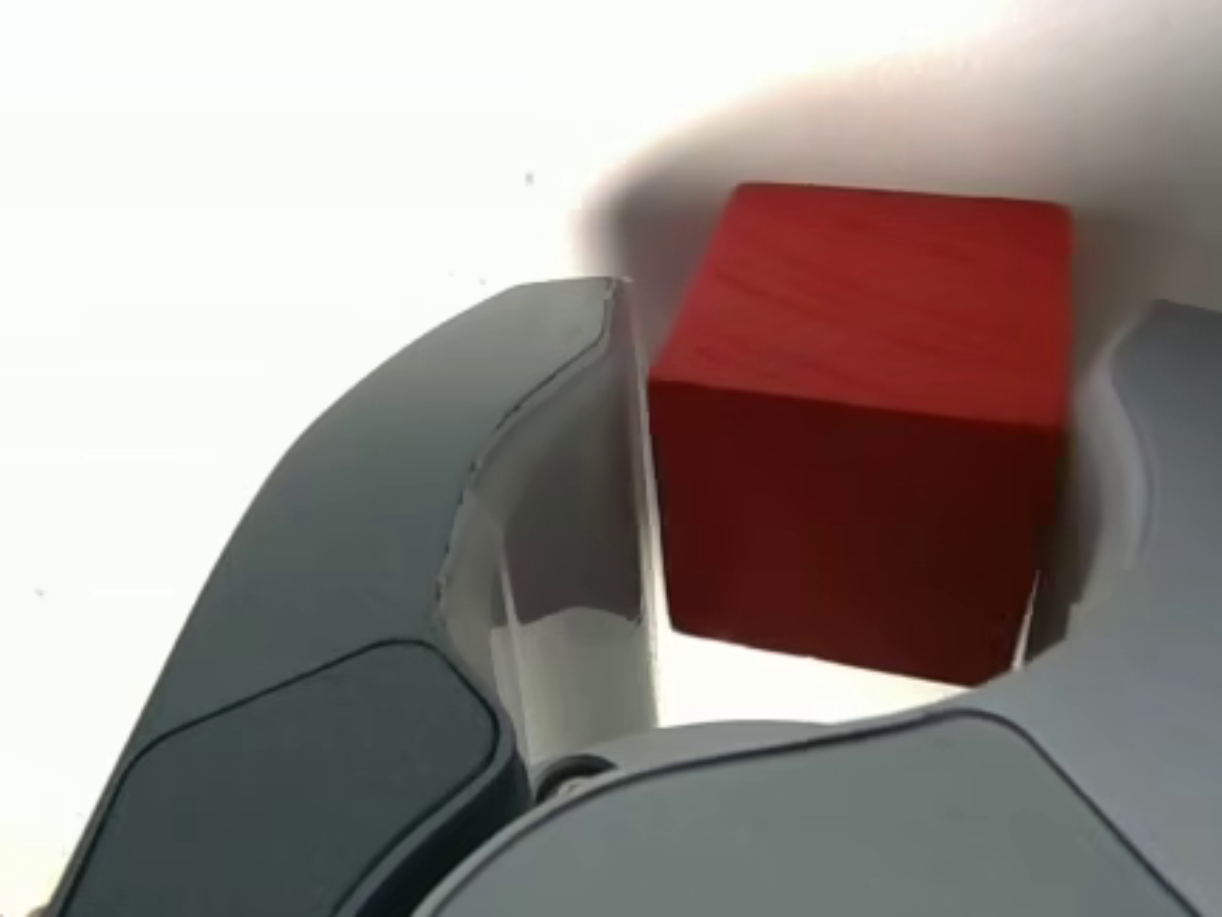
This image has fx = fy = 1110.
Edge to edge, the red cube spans 0.04 m.
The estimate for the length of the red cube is 0.05 m.
